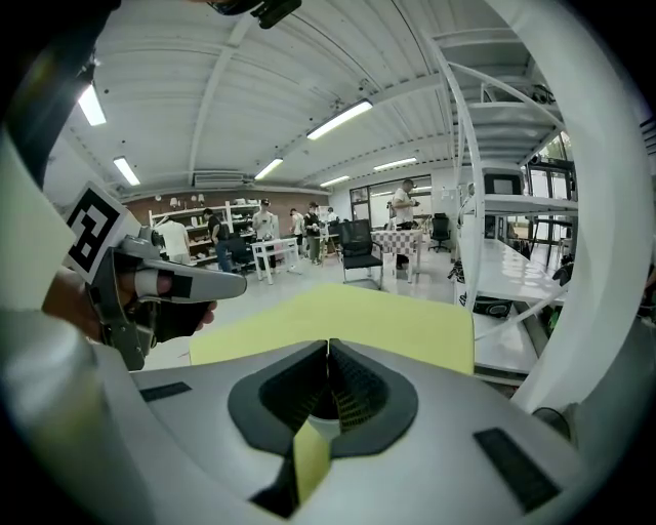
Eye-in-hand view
Would pixel column 270, row 144 be farther from the viewpoint than pixel column 220, row 146? Reply YES or NO. YES
What is the true 3D distance from pixel column 441, row 175 to pixel column 251, row 229, in meters? Leave out the unit. 5.77
distance from pixel column 220, row 146 to pixel column 450, row 240, in meters? Leave out the unit. 5.97
Could you tell me how far apart pixel column 270, row 144 and pixel column 211, row 315 really are, in meters? Leave out the unit. 3.71
Say the depth of pixel column 251, row 229. Answer in meters. Leave out the unit. 4.15
Pixel column 450, row 240 — depth, in meters? Leave out the unit. 3.73
I'm trying to figure out if pixel column 441, row 175 or pixel column 211, row 315 is closer to the camera. Which? pixel column 211, row 315
i need the depth for pixel column 315, row 230
Answer in meters. Leave out the unit. 3.61
